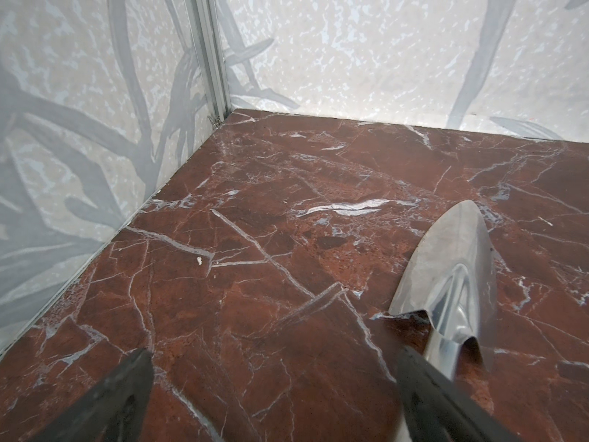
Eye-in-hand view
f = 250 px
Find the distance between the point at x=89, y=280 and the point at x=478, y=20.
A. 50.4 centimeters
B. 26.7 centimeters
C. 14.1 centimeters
A
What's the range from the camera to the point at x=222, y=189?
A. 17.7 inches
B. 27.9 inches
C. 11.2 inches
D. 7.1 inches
C
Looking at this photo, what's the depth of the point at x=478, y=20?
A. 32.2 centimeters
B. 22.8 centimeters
A
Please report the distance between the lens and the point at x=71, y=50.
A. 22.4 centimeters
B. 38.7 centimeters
A
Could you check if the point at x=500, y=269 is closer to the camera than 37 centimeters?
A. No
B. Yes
B
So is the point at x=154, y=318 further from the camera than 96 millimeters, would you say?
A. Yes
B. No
A
